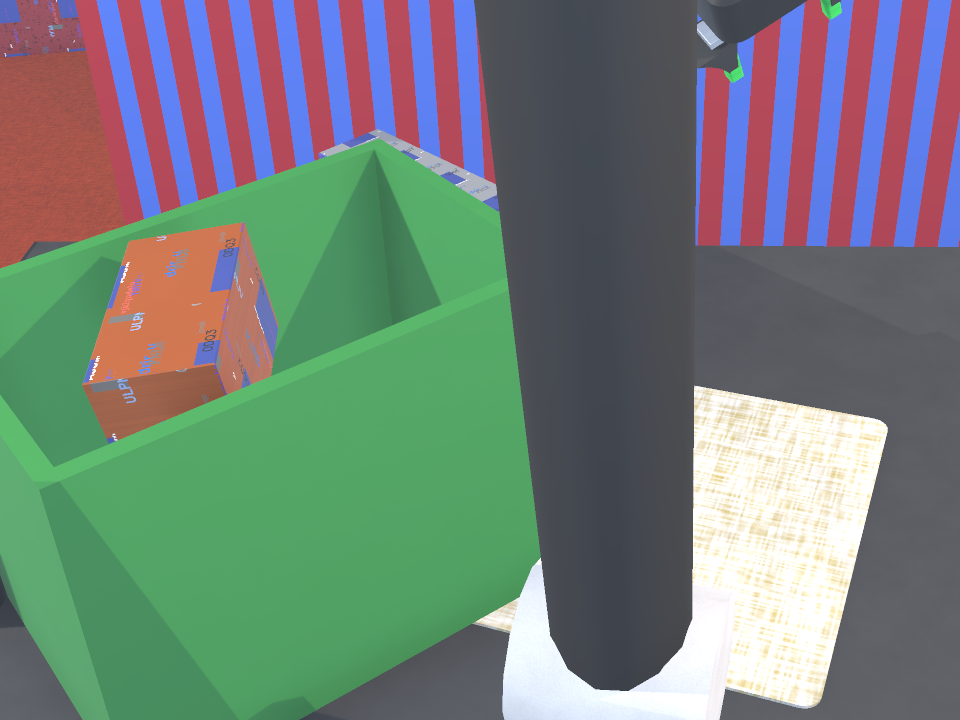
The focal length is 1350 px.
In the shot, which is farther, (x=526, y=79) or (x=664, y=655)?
(x=664, y=655)

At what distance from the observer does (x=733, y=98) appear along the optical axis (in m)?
1.33

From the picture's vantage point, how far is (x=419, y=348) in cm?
68.3

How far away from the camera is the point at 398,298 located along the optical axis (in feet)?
2.95

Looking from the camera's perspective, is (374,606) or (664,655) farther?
(374,606)

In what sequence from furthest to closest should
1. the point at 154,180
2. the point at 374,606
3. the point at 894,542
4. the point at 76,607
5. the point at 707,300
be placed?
the point at 154,180
the point at 707,300
the point at 894,542
the point at 374,606
the point at 76,607

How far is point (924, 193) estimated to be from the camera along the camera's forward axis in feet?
4.49

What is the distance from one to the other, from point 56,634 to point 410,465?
209mm

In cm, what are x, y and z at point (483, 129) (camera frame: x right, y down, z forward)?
(0.4, -23.5, 137.7)

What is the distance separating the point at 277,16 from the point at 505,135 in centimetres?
99.4

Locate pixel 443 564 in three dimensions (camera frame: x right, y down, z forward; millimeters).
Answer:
(-21, 117, 769)

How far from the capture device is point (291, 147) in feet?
4.63

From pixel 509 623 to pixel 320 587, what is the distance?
141mm

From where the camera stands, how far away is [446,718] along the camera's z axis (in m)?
0.75

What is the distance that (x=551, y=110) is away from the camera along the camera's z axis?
37.7cm

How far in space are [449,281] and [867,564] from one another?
31.3 cm

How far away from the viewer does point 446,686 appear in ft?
2.54
